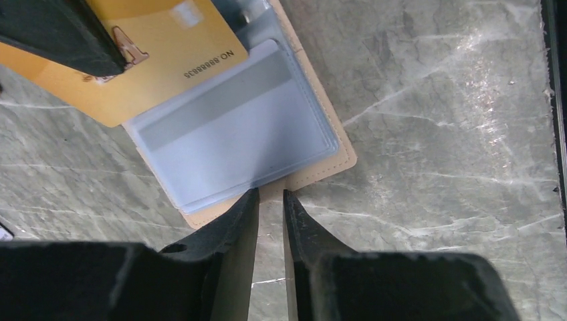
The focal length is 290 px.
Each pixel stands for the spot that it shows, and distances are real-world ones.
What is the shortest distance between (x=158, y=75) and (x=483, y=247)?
0.17 m

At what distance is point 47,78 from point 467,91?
0.17 m

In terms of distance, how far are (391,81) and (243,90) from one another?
0.07 meters

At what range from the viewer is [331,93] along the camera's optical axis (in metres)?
0.13

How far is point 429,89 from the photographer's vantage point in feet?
0.40

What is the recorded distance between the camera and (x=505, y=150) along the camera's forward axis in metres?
0.12

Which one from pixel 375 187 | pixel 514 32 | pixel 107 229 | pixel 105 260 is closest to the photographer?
pixel 105 260

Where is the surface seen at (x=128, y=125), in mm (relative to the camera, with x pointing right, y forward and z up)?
(-81, 152, 19)

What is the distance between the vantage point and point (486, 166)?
5.05 inches

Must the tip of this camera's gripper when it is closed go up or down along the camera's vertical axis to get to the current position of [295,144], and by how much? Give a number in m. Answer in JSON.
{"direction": "up", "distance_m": 0.026}

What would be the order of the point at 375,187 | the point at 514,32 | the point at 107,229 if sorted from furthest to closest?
the point at 107,229 → the point at 375,187 → the point at 514,32

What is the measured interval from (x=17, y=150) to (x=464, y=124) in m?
0.26

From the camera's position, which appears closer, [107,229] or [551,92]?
[551,92]

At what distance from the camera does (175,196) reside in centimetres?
15.9

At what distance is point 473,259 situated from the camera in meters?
0.03

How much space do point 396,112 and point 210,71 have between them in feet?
0.27

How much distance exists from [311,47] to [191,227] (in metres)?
0.13

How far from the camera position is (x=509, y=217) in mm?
136

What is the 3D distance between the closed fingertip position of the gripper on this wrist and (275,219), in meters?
0.02

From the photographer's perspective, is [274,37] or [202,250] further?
[274,37]

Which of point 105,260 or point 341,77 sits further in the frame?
point 341,77

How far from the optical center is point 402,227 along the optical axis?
14.9cm

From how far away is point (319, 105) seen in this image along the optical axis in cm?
12.9

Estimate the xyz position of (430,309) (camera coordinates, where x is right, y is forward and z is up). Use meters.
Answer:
(0.015, 0.030, -0.015)

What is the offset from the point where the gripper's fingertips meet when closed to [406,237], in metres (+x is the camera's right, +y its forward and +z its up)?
(0.071, 0.002, -0.022)

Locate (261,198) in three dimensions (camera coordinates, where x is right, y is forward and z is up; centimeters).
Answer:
(-1.2, 15.7, -2.0)

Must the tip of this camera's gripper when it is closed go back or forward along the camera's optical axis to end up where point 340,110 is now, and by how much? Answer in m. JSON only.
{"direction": "back", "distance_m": 0.018}
